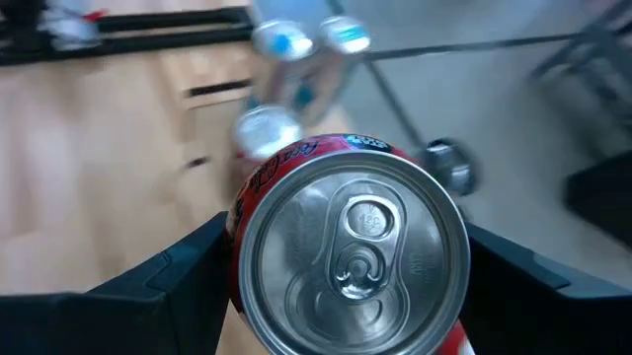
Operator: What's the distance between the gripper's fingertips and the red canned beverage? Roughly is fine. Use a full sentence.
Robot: The gap from the gripper tips to the red canned beverage is around 39 mm.
